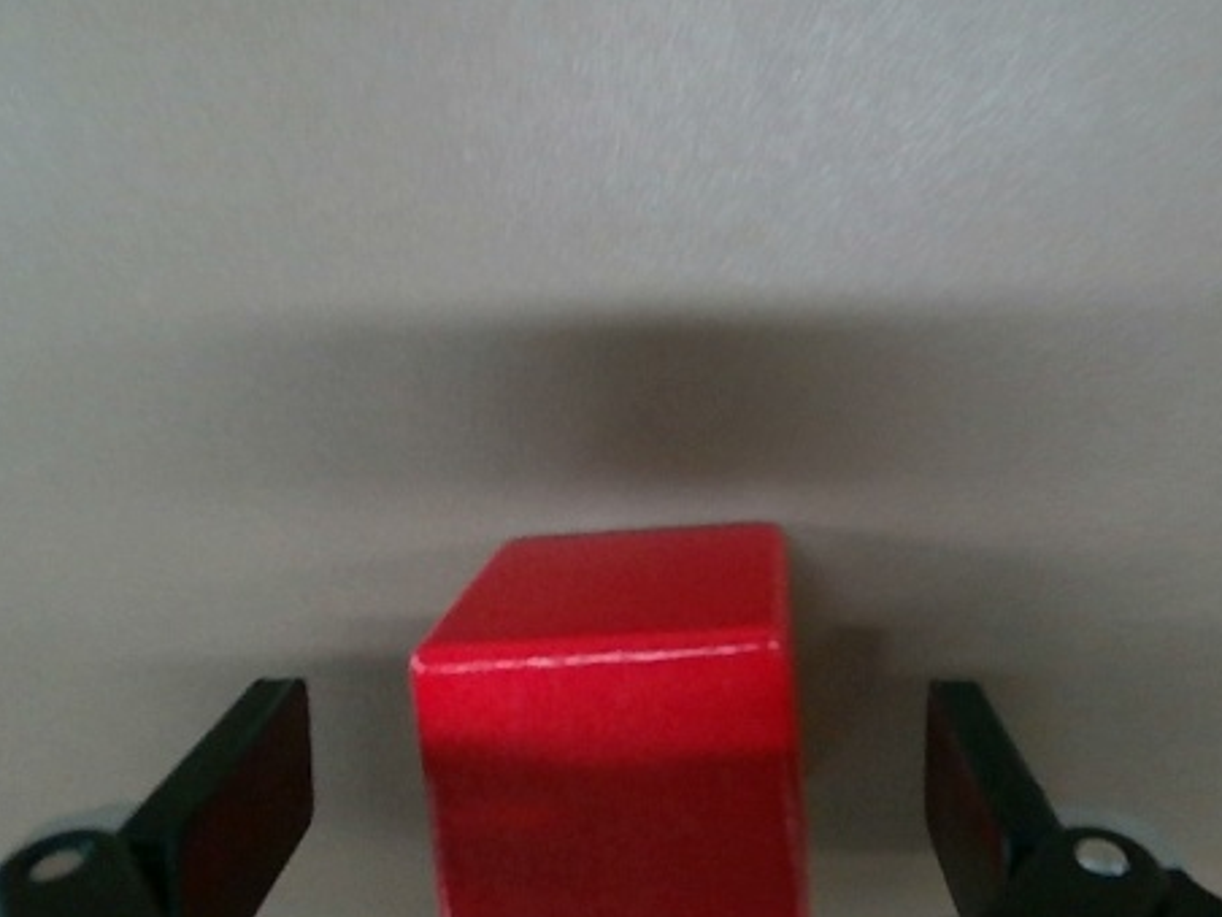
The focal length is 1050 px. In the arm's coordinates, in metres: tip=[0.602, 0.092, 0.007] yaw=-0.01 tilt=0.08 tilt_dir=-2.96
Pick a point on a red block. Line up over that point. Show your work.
Red block: at (601, 731)
Going straight down, the gripper lands at: (621, 705)
Gap right in the image ≈ 0.003 m
Gap up in the image ≈ 0.014 m (measured in the arm's xy plane; from this camera angle, the point appears below the landing spot)
Image right, in the arm's axes = (cos(yaw), sin(yaw)) = (cos(-0.01), sin(-0.01)) = (1.000, -0.010)
Image up, in the arm's axes = (-sin(yaw), cos(yaw)) = (0.010, 1.000)
Move = gap right · image right + gap up · image up = 0.003 · (1.000, -0.010) + 0.014 · (0.010, 1.000) = (0.003, 0.014) m
Target = tip + move = (0.602, 0.092) + (0.003, 0.014) = (0.605, 0.106) m
Distance to move = √(0.003² + 0.014²) = 0.014 m
Lined up before the move (within 0.02 m)? 0.014 < 0.02, so yes
